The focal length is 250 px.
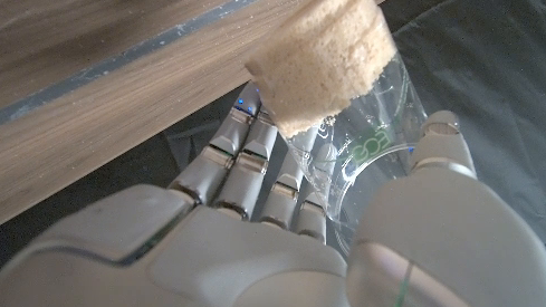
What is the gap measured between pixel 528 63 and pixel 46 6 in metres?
1.13

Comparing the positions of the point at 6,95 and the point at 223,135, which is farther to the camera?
the point at 6,95

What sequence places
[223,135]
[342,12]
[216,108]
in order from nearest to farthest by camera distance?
[342,12] < [223,135] < [216,108]

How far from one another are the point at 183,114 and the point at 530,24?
1.10 metres

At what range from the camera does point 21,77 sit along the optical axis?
6.56 inches

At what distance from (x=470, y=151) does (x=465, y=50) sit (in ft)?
0.88

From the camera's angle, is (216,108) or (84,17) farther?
(216,108)

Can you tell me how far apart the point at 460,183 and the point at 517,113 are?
96.8 cm

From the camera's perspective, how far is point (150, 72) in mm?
249

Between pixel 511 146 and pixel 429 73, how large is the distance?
0.37m

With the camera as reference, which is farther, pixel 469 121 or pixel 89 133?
pixel 469 121

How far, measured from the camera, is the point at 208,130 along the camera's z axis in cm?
49.4

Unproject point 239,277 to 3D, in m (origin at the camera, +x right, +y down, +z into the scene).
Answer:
(-0.008, 0.028, 0.061)

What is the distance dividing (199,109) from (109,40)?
0.31 m

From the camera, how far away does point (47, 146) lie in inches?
10.50

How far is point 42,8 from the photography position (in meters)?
0.13

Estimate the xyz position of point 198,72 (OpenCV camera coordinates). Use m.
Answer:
(-0.088, -0.091, 0.319)

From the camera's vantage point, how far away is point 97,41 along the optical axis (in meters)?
0.17

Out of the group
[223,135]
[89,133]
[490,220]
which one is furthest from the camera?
[89,133]

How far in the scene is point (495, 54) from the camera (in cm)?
69.2

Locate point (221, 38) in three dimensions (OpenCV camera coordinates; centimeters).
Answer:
(-5.2, -11.1, 27.3)

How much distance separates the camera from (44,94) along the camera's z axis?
19.2 cm

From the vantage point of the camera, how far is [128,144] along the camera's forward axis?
0.42m
